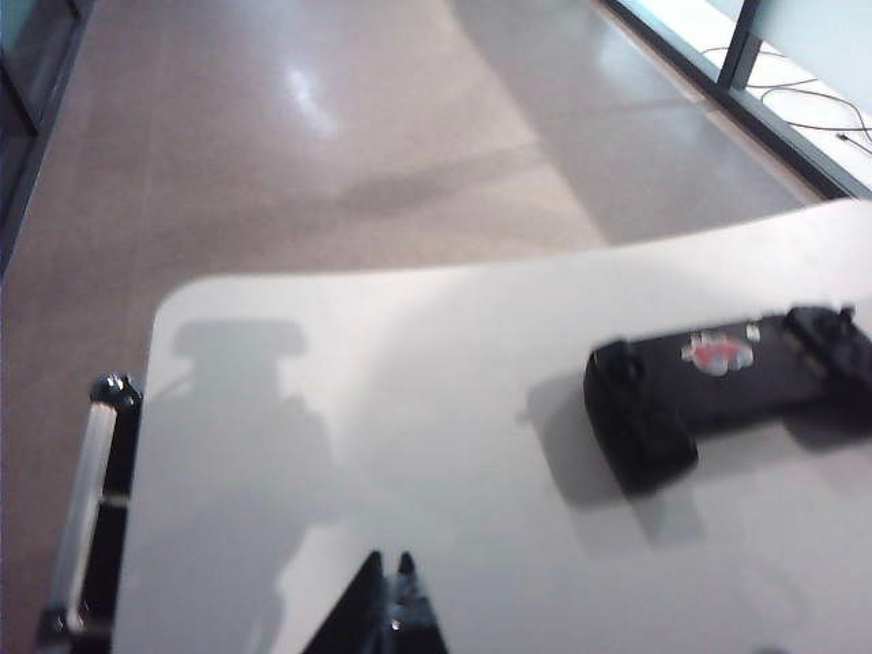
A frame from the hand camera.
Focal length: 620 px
[request] Distance of the reddish sticker @ [715, 353] from the gripper fingertips? Answer in centimeters. Roughly is fine.
[reply] 41
